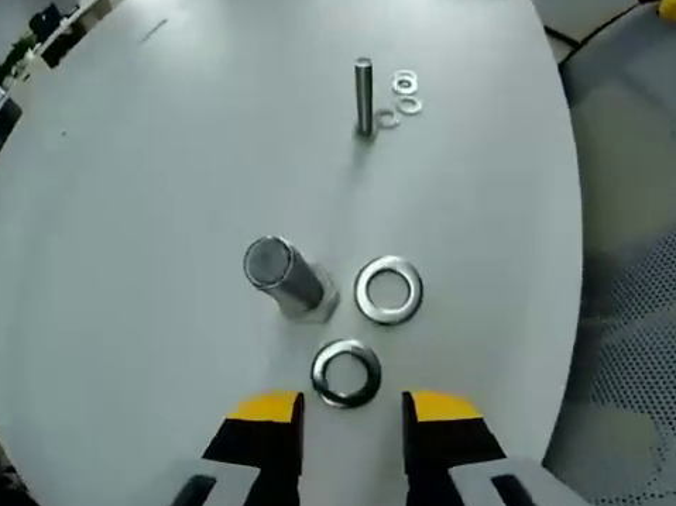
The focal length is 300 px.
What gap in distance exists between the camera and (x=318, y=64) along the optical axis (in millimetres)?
228

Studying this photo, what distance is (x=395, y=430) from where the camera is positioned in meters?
0.138

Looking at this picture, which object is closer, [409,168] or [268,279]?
[268,279]

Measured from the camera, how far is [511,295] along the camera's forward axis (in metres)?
0.152

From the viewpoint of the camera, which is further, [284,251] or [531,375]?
[531,375]

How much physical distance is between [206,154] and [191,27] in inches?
11.39

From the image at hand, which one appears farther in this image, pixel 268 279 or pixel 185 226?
pixel 185 226

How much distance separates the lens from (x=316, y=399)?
0.488ft

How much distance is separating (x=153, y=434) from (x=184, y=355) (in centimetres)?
6.9

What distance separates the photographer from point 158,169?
211mm

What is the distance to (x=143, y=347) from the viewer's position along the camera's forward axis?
0.167 metres

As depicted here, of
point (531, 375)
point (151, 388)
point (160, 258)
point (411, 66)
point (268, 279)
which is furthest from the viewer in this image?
point (411, 66)

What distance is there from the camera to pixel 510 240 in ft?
0.530

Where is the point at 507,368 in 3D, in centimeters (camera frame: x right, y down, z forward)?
(9.5, 6.5, 14.0)

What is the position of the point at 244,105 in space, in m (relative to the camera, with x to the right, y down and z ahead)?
(-0.079, -0.124, 0.220)

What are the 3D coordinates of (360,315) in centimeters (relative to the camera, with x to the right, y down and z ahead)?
(1.2, 3.4, 16.0)

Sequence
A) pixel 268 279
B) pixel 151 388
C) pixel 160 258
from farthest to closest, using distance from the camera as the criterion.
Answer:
pixel 160 258 > pixel 151 388 > pixel 268 279

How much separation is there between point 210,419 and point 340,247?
13.3 cm

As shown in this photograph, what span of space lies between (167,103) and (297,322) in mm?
255

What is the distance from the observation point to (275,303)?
0.549 ft

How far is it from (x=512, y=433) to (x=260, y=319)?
164mm

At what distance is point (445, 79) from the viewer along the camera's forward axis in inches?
8.21

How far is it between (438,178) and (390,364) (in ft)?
0.384
